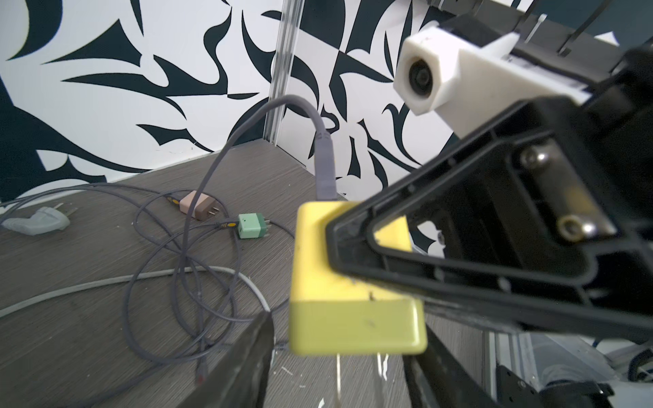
the yellow plastic charger cube at column 353, row 317 depth (from camera):
0.067 m
true distance the yellow plastic charger cube at column 353, row 317 to the spot at pixel column 314, row 235:
0.027 m
Distance (the spot at pixel column 102, row 340, the spot at pixel column 248, row 86):
0.565 m
nearer to lens (the spot at pixel column 431, row 385 / the spot at pixel column 248, row 86):
the spot at pixel column 431, row 385
the spot at pixel column 314, row 235 vs the spot at pixel column 455, row 55 nearer:
the spot at pixel column 314, row 235
lens-to-spot at pixel column 258, row 195 distance:
0.532 m
